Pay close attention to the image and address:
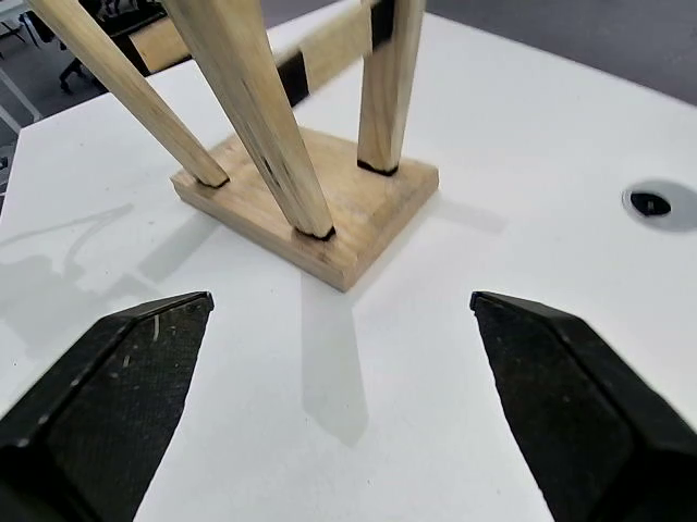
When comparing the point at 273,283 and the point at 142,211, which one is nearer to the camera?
the point at 273,283

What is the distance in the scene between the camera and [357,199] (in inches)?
10.71

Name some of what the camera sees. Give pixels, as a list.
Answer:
- crossbar (332,44)

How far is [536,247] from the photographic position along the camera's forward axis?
254 millimetres

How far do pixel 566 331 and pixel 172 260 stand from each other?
31.4cm

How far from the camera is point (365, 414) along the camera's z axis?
0.669ft

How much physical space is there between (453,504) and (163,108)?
1.046 ft

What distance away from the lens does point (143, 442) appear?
0.223ft

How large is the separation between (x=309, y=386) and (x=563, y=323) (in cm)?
17.8

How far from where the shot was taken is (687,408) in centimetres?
18.0

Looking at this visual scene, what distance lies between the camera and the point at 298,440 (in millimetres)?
202

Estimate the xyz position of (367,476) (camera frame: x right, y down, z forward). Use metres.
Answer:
(0.013, 0.109, 0.185)

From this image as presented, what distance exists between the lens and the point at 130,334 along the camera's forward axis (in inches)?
2.61

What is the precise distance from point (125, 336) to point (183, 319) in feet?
0.072

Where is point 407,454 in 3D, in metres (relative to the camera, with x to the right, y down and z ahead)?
(0.036, 0.098, 0.188)

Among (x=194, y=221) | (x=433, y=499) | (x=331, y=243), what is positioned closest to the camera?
(x=433, y=499)

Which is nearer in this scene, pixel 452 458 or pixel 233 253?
pixel 452 458

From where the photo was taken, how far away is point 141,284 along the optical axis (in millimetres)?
292
